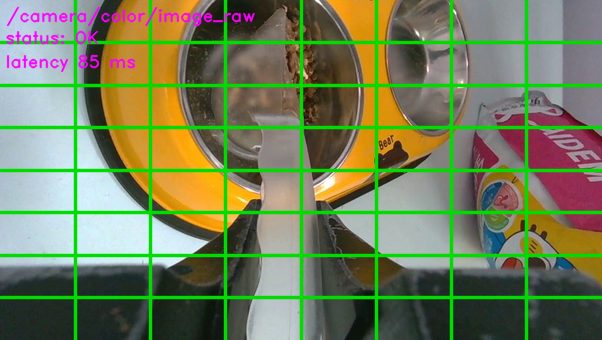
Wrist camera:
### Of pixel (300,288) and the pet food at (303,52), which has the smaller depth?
pixel (300,288)

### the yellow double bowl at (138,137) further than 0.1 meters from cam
yes

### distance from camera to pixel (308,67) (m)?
0.250

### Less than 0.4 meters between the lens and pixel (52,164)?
yes

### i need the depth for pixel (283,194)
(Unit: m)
0.127

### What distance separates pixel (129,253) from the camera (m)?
0.202

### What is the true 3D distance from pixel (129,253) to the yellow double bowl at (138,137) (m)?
0.074

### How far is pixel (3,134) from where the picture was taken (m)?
0.163

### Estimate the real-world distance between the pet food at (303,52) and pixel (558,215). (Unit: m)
0.290

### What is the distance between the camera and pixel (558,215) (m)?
0.318

